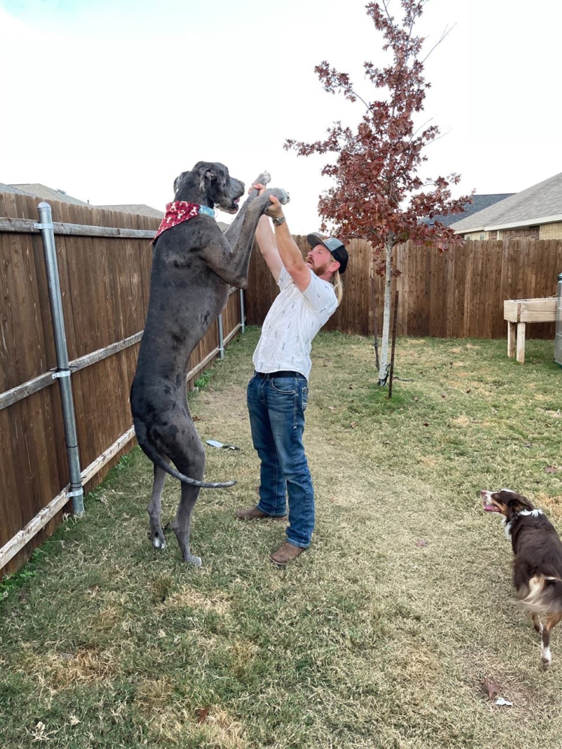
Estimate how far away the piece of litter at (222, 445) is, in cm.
545.3
